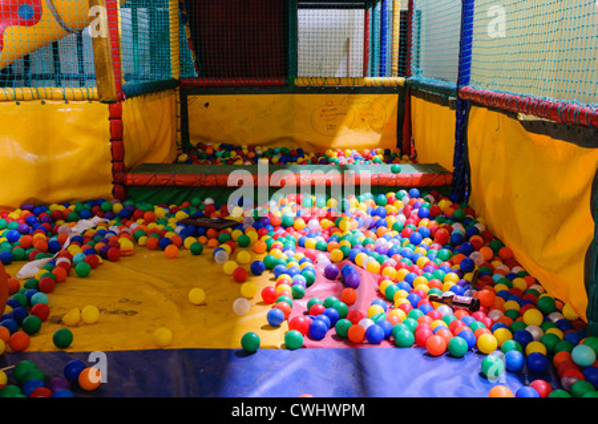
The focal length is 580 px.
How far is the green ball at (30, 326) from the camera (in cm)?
270.3
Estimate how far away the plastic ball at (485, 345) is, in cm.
251.3
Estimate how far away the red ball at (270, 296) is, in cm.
306.2
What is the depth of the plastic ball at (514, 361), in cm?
238.1
